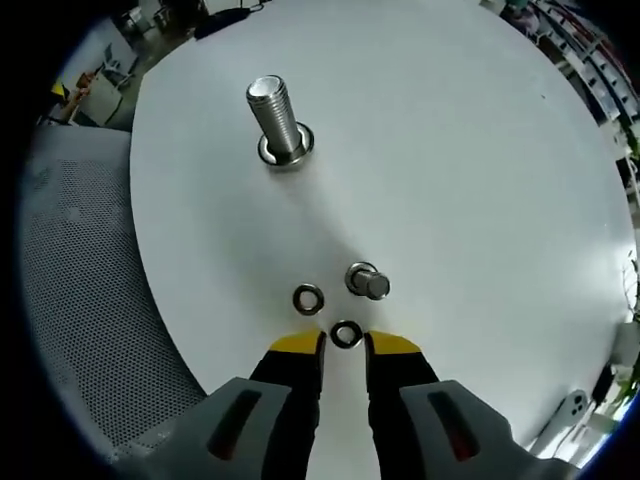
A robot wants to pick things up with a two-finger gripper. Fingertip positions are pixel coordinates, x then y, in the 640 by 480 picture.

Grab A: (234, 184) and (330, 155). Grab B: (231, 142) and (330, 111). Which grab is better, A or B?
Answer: B

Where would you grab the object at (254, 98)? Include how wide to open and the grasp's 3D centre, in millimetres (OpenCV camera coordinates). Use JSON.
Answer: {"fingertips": [[245, 138], [313, 110]], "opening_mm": 41, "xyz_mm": [-32, -66, 102]}

